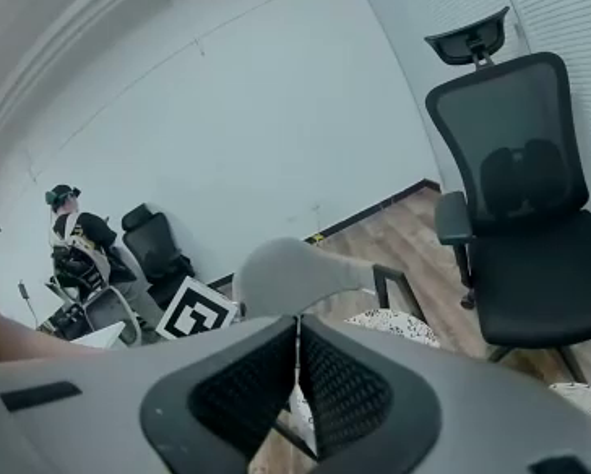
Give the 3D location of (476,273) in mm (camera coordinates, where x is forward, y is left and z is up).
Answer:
(696, -586, -136)

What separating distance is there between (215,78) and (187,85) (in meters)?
0.261

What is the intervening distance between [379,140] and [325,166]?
538 mm

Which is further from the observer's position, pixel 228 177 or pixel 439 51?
pixel 228 177

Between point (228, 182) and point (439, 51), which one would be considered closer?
point (439, 51)

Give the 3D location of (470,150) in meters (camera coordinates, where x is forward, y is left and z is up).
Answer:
(0.729, -0.630, 0.296)

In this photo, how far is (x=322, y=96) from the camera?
1841 mm

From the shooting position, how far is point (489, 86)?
0.622m

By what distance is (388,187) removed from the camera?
7.219ft

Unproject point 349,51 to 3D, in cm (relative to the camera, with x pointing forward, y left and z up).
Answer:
(165.6, -44.6, 152.9)

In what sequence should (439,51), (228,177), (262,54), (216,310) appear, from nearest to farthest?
(216,310) < (439,51) < (262,54) < (228,177)

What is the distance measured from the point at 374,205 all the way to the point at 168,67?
2301 millimetres

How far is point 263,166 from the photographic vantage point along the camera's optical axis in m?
2.116

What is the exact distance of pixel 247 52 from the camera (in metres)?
1.687

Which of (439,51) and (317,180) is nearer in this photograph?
(439,51)

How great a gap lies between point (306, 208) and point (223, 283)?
1.195 m

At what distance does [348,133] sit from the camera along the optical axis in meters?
1.980

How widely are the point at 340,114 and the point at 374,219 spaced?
3.341ft

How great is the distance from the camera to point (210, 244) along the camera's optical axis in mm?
2447

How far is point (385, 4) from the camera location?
1.194 m

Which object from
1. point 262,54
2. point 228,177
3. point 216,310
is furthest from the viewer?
point 228,177

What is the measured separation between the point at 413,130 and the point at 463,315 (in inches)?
64.17

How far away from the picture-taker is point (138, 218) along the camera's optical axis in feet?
7.276
